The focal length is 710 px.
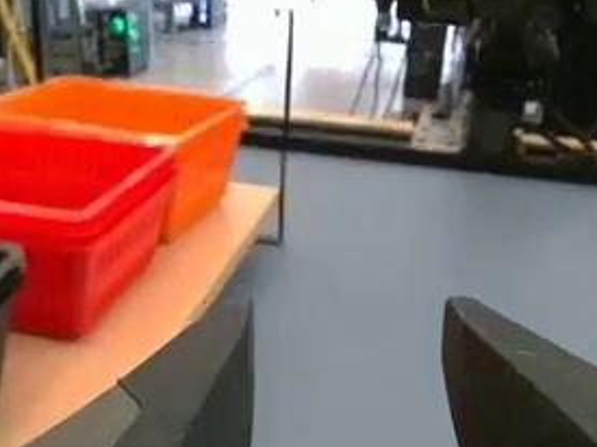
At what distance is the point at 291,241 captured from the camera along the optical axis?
0.55 meters

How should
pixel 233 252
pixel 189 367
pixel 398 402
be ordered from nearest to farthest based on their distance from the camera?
pixel 189 367
pixel 398 402
pixel 233 252

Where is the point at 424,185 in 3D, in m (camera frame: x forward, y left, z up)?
(0.670, -0.119, 0.036)

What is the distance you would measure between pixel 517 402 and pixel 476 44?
644 millimetres

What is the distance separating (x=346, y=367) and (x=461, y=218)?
252mm

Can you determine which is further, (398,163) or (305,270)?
(398,163)

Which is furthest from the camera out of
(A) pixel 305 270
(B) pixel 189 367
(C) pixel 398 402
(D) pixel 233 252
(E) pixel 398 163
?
(E) pixel 398 163

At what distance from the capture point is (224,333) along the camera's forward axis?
92 mm

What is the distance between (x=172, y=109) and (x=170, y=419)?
1.459 ft

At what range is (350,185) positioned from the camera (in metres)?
0.66

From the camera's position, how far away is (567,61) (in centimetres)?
101.8

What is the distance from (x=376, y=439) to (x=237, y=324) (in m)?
0.27

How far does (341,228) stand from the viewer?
0.57 metres

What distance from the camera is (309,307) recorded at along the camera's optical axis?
0.46 metres

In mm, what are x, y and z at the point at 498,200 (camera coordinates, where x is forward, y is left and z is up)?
(642, -181, 21)

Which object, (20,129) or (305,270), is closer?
(20,129)

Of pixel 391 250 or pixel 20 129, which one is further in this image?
pixel 391 250

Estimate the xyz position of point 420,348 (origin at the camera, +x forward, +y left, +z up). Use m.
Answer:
(0.421, -0.072, -0.074)

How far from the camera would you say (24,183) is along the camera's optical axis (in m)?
0.42

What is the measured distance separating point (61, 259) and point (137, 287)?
0.08 m

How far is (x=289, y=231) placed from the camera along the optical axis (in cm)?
56.4

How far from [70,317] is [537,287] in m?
0.32

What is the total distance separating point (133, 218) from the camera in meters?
0.35
